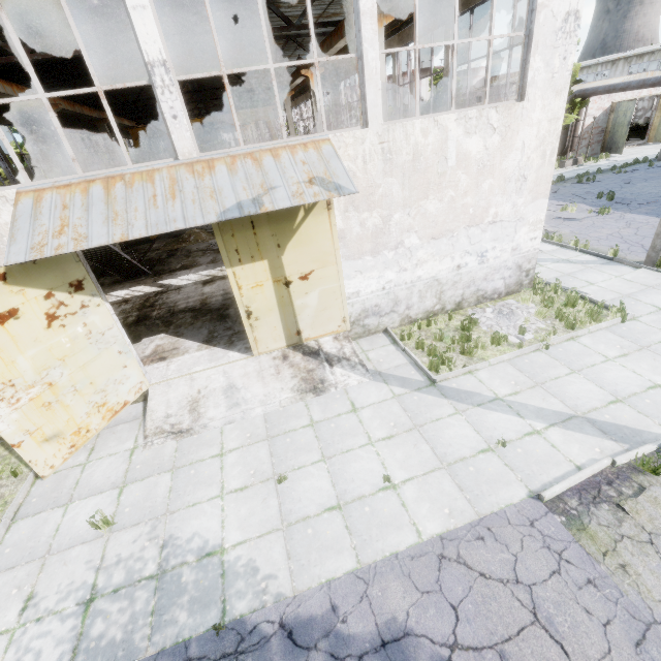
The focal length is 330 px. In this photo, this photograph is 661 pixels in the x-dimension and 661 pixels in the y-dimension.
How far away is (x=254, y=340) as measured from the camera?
899cm

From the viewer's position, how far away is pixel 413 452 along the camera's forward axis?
6336 mm

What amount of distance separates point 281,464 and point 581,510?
16.5 ft

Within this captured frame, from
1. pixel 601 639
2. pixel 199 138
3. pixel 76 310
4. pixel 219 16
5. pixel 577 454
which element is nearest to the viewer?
pixel 601 639

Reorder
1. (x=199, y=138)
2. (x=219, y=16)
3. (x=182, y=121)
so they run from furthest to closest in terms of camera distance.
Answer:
1. (x=199, y=138)
2. (x=219, y=16)
3. (x=182, y=121)

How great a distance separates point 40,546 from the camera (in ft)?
19.0

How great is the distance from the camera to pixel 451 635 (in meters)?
4.05

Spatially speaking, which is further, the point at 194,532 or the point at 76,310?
the point at 76,310

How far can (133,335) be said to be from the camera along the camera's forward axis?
37.8ft

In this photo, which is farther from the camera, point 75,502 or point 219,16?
point 219,16

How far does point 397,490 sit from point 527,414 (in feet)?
10.4

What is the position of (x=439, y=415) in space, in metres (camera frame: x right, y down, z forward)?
(2.31, 1.81, 7.02)

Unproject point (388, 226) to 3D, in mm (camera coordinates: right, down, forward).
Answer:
(1515, -2694, 8578)

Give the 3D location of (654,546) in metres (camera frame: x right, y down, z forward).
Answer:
(4.43, 2.96, 4.52)

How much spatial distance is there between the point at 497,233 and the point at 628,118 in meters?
30.2

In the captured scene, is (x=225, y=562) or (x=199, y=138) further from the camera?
(x=199, y=138)

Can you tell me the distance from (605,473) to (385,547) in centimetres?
386

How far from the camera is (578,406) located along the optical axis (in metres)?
6.70

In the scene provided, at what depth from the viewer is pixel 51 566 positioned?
549 centimetres

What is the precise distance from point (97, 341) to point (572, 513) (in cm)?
952

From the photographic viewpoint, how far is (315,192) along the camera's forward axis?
6285 mm

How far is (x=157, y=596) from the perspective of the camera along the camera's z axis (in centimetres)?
488

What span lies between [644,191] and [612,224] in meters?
6.76
